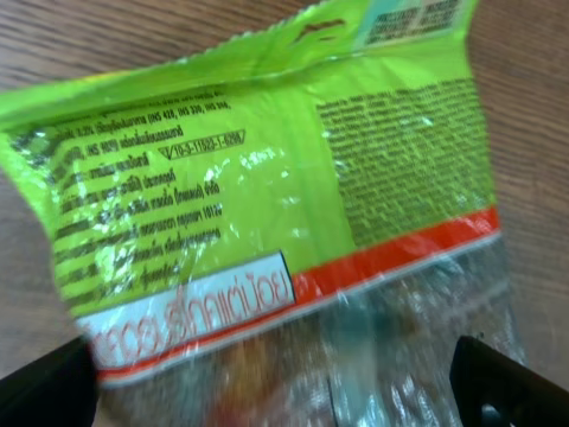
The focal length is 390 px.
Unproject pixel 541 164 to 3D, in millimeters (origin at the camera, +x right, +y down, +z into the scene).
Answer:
(101, -19, 152)

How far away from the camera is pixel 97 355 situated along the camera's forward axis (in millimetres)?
91

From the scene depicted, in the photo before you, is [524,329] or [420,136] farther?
[524,329]

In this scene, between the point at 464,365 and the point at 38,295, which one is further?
the point at 38,295

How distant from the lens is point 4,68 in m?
0.110

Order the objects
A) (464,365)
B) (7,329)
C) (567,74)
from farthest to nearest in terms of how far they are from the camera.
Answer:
(567,74) > (7,329) > (464,365)

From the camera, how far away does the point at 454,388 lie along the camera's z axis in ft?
0.312

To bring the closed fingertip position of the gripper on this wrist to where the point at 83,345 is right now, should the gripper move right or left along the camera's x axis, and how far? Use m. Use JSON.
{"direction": "left", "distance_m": 0.043}

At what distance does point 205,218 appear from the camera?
109 mm

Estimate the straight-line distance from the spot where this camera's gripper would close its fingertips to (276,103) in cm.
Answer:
7.3

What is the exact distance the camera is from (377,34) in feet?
0.414

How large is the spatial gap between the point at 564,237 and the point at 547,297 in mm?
25

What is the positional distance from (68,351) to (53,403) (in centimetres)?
1.0

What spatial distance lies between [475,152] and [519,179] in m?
0.025

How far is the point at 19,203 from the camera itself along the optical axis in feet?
0.368

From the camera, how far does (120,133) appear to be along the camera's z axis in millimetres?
105

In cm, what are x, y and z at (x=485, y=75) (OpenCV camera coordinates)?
(7.6, -5.2, 14.5)

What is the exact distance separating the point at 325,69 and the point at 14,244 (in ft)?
0.362

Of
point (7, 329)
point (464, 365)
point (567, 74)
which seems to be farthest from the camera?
point (567, 74)

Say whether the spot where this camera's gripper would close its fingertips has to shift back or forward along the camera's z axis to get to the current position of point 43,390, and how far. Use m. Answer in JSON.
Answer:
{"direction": "back", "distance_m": 0.025}

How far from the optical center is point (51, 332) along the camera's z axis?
11.6 cm

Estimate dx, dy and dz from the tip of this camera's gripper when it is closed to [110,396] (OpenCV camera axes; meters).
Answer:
(-0.042, 0.012, 0.001)

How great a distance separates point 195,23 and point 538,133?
135mm

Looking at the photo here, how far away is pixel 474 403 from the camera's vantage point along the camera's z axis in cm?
8.5

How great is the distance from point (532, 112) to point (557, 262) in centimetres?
6.1

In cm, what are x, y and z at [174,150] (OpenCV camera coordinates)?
(-3.1, -1.8, 10.9)

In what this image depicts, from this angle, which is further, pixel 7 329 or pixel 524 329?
pixel 524 329
